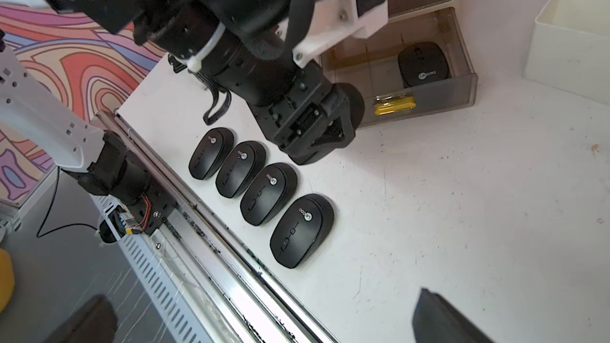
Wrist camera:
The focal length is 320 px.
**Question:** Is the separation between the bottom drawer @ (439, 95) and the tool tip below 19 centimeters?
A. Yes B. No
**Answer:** B.

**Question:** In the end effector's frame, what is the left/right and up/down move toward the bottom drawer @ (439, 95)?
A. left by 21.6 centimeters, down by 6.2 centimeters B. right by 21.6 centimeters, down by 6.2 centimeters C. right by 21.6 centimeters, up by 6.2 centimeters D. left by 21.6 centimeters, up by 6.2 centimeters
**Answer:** B.

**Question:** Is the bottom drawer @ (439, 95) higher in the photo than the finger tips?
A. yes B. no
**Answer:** A.

